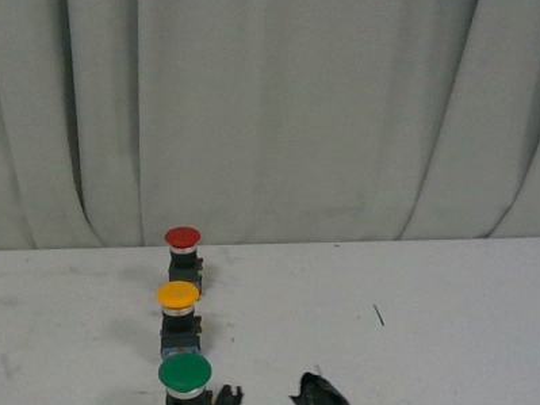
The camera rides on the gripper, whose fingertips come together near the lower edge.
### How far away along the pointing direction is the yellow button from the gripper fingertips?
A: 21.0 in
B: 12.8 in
B: 12.8 in

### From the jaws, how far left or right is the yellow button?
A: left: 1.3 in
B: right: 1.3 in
A: left: 1.3 in

